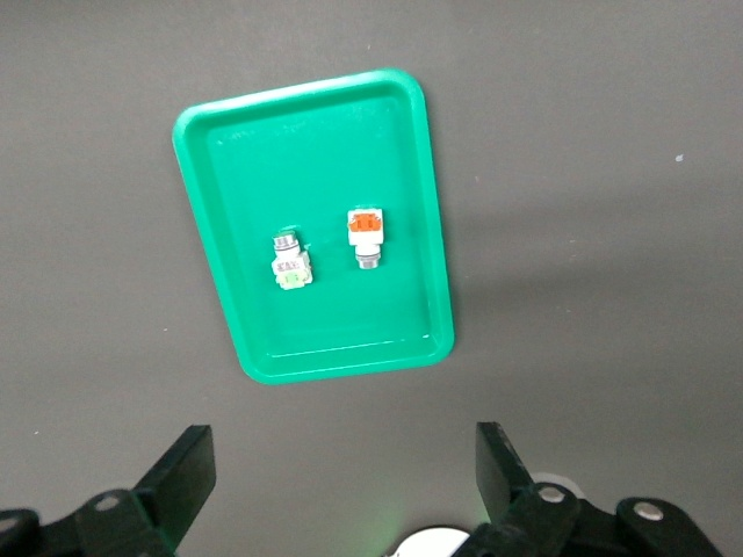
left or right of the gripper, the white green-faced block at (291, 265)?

Left, that's it.

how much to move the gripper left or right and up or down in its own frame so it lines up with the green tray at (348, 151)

Shift 1.9 cm left and 17.7 cm up.

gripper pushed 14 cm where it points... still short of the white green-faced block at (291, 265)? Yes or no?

yes

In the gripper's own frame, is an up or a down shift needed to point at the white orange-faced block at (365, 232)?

The gripper should go up.

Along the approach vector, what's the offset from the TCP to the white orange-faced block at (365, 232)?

Something like 33.3 cm.

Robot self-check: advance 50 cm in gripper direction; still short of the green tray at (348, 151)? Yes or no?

no

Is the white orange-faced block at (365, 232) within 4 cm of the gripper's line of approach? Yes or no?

no

